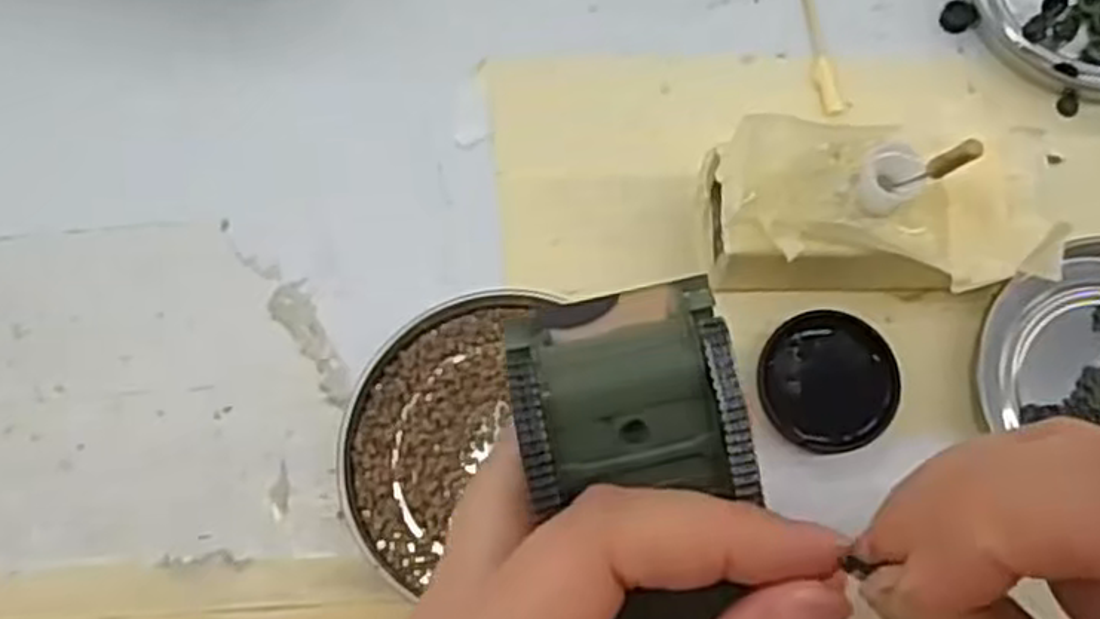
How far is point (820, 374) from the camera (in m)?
0.260
